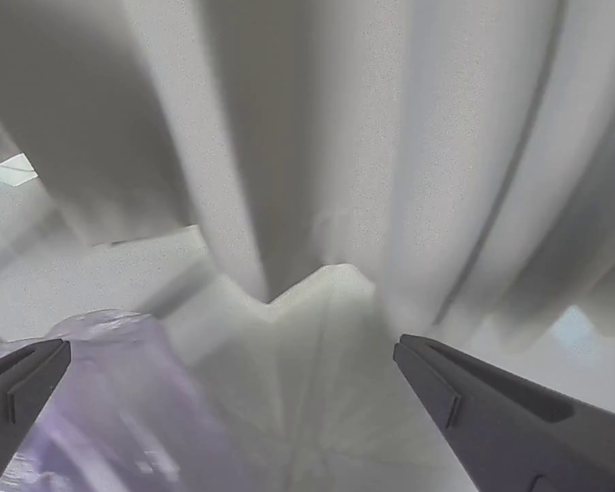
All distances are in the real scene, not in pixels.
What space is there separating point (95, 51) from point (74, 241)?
0.300 m

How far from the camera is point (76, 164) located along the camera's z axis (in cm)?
29.7

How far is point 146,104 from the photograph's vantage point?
28.2 cm

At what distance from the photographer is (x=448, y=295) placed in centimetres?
29.0

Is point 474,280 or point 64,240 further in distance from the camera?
point 64,240

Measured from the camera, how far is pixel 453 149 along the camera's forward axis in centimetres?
17.6

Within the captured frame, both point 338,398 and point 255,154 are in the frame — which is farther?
point 338,398

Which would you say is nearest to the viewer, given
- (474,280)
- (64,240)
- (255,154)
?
(255,154)

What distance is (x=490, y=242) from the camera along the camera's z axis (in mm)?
229

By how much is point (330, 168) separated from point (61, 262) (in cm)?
38.0

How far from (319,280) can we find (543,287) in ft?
0.749

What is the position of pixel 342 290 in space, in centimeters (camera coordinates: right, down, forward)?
(3.9, 5.0, 40.9)

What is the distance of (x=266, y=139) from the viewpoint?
215mm

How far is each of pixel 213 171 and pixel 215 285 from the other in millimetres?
211

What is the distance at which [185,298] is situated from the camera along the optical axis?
1.318 feet

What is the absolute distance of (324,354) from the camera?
1.218ft

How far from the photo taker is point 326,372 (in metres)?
0.362

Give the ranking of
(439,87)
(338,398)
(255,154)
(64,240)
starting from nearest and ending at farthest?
(439,87)
(255,154)
(338,398)
(64,240)

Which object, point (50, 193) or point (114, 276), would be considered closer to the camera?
point (50, 193)

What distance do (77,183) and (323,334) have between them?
30.5 cm

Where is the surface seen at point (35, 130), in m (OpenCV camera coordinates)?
(-0.248, -0.098, 0.250)

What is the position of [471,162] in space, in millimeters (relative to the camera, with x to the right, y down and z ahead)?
(86, -39, 177)

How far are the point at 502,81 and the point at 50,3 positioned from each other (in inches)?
11.85
